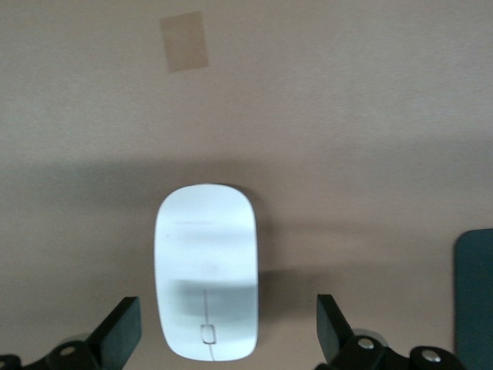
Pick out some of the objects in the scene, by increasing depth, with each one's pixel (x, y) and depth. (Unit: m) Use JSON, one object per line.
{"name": "beige tape piece", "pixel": [185, 46], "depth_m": 0.165}
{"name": "white computer mouse", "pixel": [206, 264], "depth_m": 0.169}
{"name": "dark teal smartphone", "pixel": [474, 249], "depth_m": 0.178}

